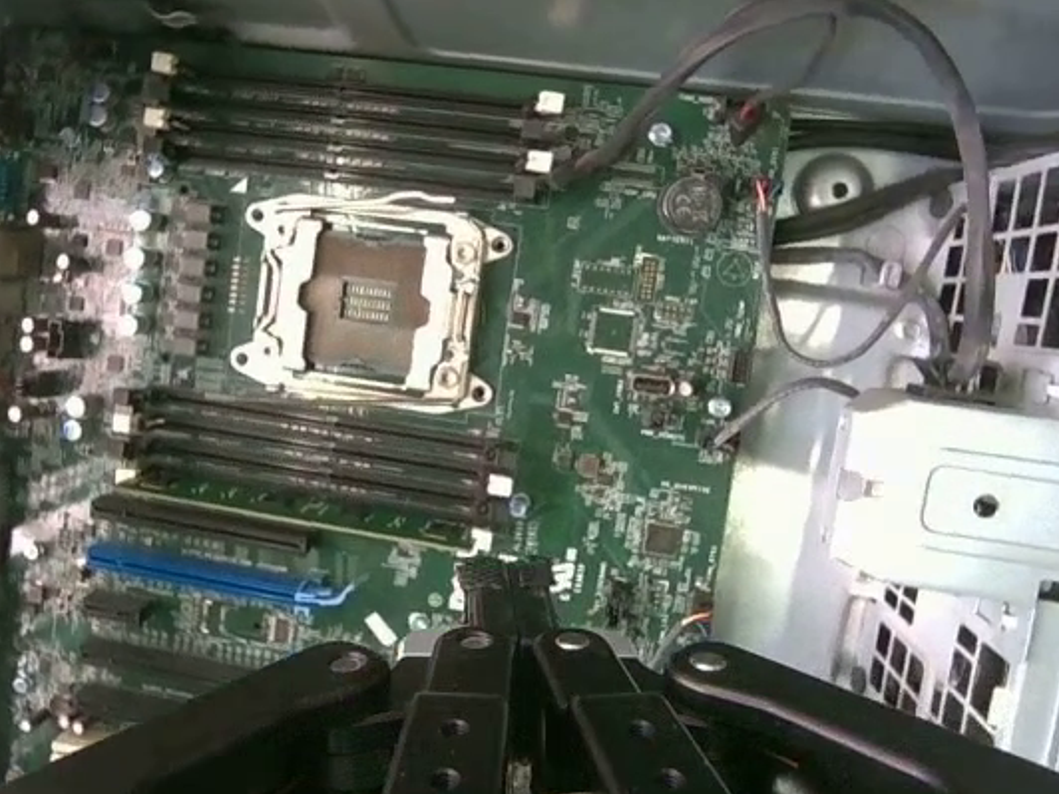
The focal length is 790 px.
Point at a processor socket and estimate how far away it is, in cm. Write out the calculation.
Position in the image: (371, 283)
Edge pixels: (260, 285), (475, 308)
Apparent size = sqrt((475 - 260)**2 + (308 - 285)**2) = 216 px
Actual size ~ 8.3 cm
Distance = focal length * actual size / apparent size = 790 * 8.3 / 216 = 30.4 cm
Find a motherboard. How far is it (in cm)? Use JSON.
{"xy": [325, 337], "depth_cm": 29.9}
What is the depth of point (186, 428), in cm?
30.9
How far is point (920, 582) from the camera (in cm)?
20.3
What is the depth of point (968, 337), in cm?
20.2
